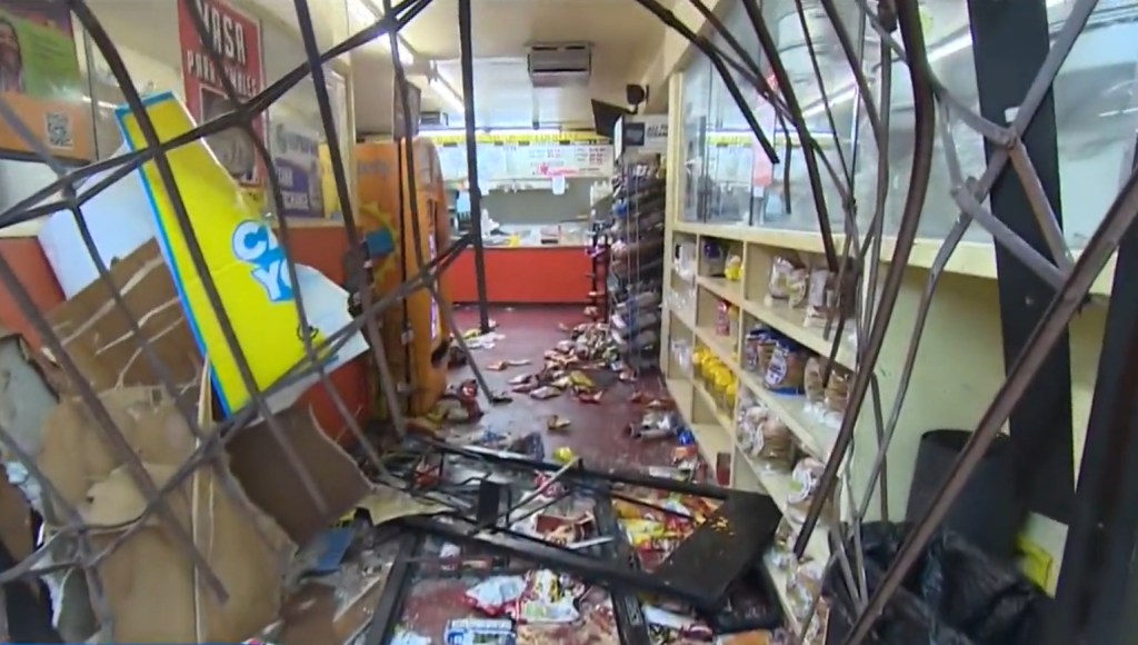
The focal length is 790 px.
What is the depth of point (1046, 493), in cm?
132.1
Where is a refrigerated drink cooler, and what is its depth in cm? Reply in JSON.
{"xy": [401, 263], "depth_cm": 485.0}
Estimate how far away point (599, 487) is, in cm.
379.6
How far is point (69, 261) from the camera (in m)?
2.48
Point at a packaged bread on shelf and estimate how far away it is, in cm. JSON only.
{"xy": [802, 487], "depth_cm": 266.6}
